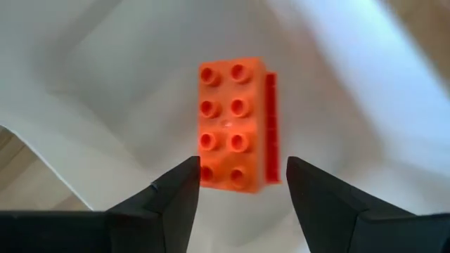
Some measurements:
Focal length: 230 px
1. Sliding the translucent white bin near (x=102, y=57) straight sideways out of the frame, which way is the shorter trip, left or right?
Left
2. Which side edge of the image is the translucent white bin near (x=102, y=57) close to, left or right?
Left
